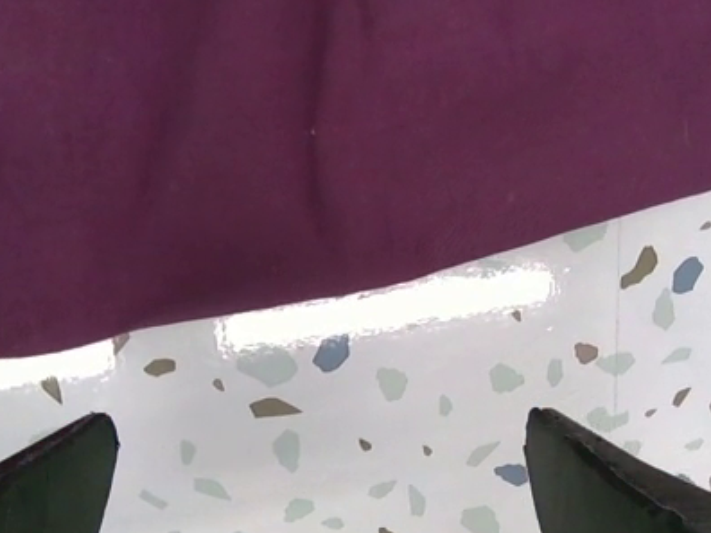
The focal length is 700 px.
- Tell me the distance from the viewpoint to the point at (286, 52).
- The point at (286, 52) sits about 19.3 cm away.
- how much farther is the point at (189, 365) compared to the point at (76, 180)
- The gap is 4.1 cm.
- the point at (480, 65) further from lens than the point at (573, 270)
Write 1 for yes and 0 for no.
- 0
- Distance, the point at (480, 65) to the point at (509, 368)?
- 11.4 cm
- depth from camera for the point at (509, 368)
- I'd say 26.9 cm.
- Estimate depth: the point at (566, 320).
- Looks like 27.0 cm.
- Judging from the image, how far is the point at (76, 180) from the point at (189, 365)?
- Around 7.5 cm, point to point.
